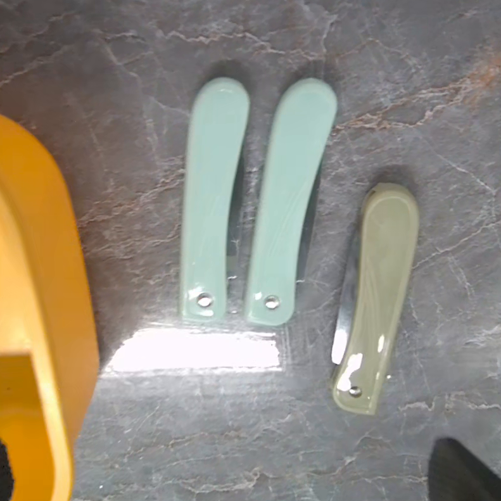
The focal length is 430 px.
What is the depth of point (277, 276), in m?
0.181
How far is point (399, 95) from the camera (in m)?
0.167
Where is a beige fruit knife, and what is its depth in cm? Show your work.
Position in the image: (384, 242)
Opposite edges: (347, 410), (397, 185)
Apparent span = sqrt((397 - 347)^2 + (410 - 185)^2) = 230 px
True span ≈ 10.0 cm
Distance from the camera = focal length * true span / apparent span = 430 * 10.0 / 230 = 18.7 cm
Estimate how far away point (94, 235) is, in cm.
19.1
